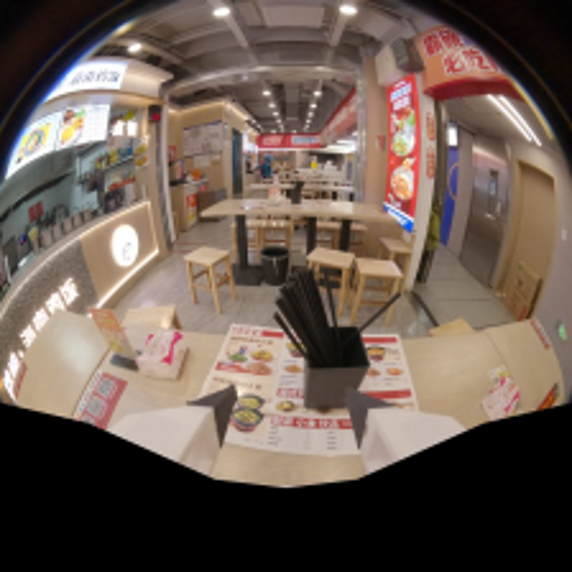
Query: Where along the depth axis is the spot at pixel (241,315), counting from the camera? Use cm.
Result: The spot at pixel (241,315) sits about 174.5 centimetres away.
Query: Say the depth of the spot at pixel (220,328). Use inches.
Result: Looks like 63.3 inches.
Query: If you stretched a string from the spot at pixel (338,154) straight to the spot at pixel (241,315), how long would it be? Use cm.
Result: About 659.4 centimetres.
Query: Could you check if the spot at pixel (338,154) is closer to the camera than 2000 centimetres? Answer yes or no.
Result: Yes
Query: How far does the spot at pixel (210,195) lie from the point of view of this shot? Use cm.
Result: The spot at pixel (210,195) sits about 404.4 centimetres away.
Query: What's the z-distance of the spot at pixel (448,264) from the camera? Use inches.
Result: 107.8 inches, roughly.
